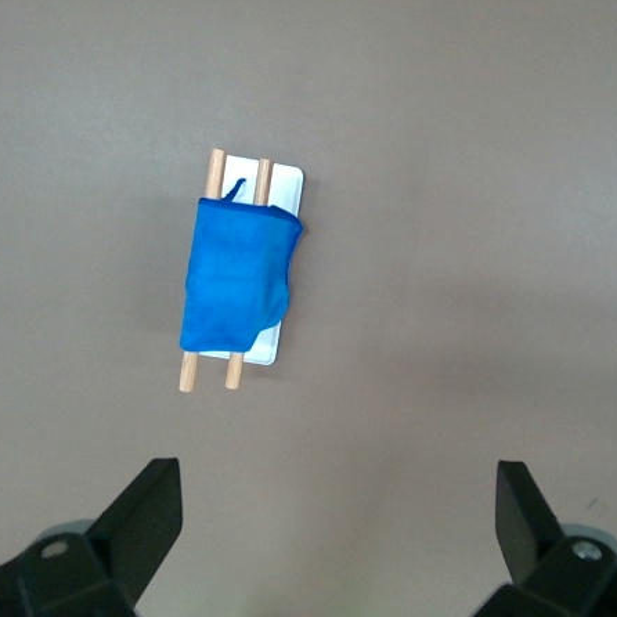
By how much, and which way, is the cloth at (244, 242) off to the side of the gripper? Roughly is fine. Estimate: 116 millimeters left.
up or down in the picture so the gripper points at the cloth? Up from the camera's view.
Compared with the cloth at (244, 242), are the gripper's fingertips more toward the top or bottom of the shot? The gripper's fingertips are nearer the bottom of the shot than the cloth at (244, 242).
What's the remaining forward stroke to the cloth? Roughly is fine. Estimated 371 millimeters.
